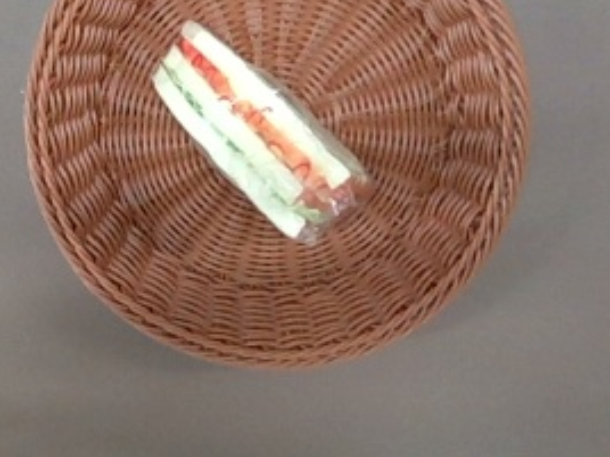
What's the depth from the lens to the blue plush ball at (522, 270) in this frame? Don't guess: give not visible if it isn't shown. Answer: not visible
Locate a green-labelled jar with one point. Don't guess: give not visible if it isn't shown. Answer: not visible
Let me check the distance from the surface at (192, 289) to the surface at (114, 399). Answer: 4.4 inches.
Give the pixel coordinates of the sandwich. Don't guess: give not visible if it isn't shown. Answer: (258, 128)
